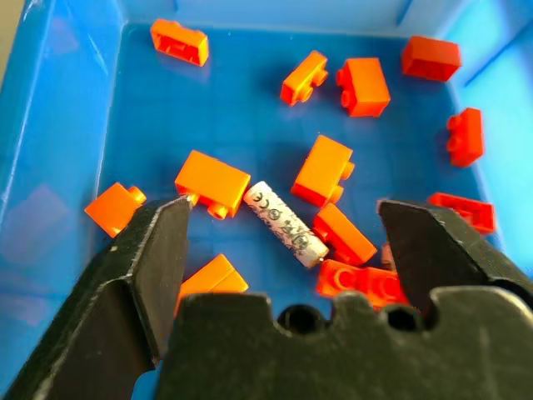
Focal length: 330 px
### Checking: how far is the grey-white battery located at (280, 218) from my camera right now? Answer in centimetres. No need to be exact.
16

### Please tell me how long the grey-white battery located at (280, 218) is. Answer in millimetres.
47

